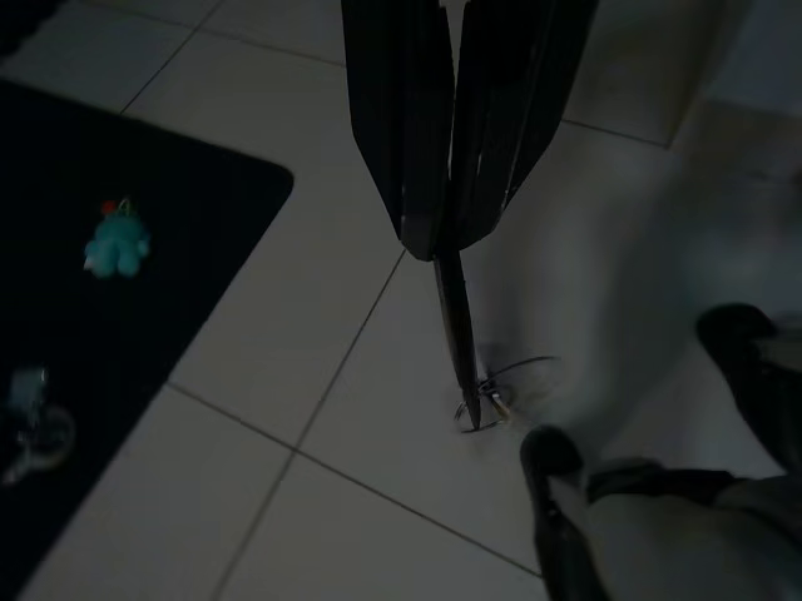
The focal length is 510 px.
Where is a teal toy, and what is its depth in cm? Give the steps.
Pixel: (117, 244)
Opposite edges: (100, 278), (137, 216)
Apparent span = sqrt((137 - 100)^2 + (278 - 216)^2) = 72 px
True span: about 11.3 cm
Depth = focal length * true span / apparent span = 510 * 11.3 / 72 = 80.0 cm
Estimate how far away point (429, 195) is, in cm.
8.0
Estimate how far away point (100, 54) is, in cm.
96.1
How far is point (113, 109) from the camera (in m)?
0.909
